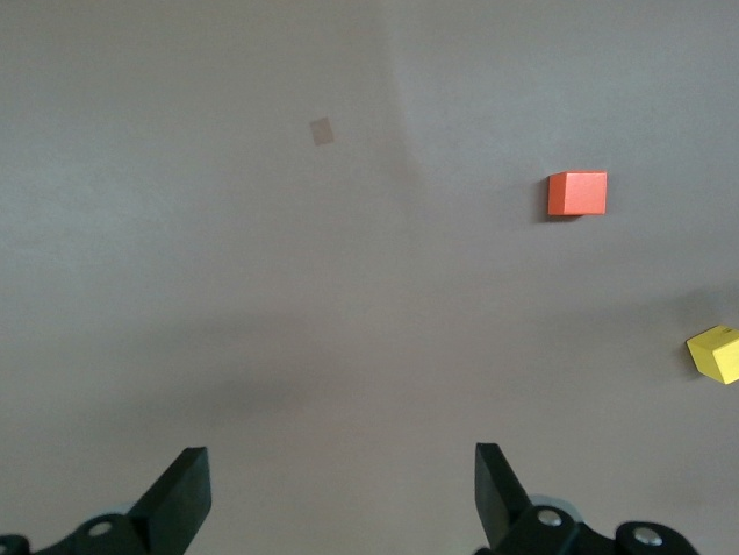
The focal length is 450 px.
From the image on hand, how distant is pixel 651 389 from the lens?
23.46 inches

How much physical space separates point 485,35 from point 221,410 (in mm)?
570

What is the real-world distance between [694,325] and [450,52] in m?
0.469

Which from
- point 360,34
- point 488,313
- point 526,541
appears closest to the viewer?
point 526,541

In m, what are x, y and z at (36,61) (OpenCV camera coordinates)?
(-0.388, -0.252, 0.527)

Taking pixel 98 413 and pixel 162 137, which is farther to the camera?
pixel 98 413

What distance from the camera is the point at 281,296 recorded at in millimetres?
571

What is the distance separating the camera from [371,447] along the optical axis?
60.2cm

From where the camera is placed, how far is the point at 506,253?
56.7cm

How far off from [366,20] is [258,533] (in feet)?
2.223

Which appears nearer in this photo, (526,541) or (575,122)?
(526,541)

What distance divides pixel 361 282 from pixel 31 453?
1.638 feet

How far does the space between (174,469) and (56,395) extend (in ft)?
1.916

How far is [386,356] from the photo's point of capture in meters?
0.584

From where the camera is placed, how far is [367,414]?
1.954 feet

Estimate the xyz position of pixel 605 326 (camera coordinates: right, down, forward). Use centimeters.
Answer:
(30.9, 6.4, 58.3)

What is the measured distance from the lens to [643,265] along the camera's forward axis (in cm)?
57.1

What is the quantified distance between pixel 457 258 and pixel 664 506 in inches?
18.24

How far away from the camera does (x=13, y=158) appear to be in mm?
544

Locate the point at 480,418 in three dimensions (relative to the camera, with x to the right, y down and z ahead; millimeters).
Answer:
(148, 188, 598)

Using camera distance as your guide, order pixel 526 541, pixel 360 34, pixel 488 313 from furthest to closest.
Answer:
pixel 488 313
pixel 360 34
pixel 526 541

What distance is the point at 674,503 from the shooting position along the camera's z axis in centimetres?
62.0
